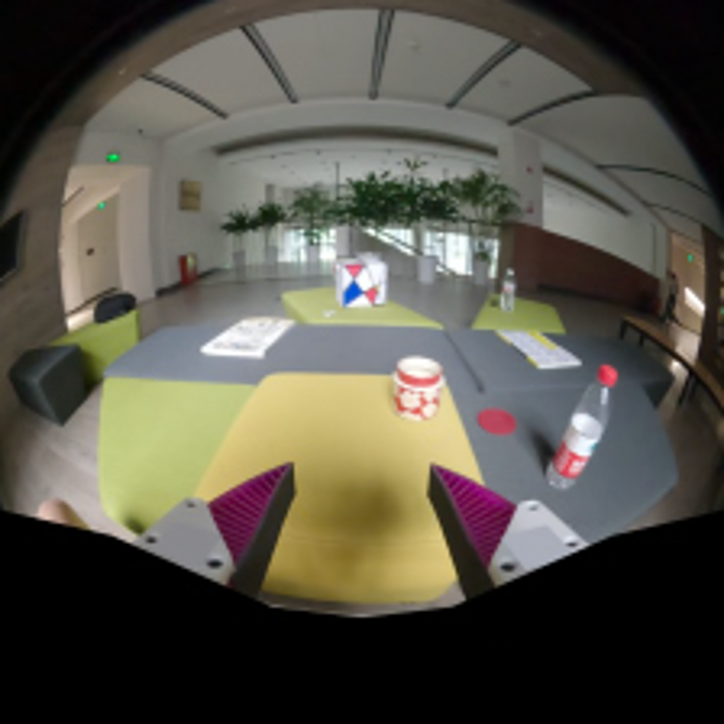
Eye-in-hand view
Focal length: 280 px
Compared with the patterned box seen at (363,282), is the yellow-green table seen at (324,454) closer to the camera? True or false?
true
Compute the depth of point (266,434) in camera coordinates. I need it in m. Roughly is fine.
0.48 m
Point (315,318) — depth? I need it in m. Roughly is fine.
1.20 m
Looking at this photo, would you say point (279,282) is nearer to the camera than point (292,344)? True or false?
false
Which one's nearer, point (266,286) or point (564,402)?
point (564,402)
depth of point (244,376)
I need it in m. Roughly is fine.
0.74 m
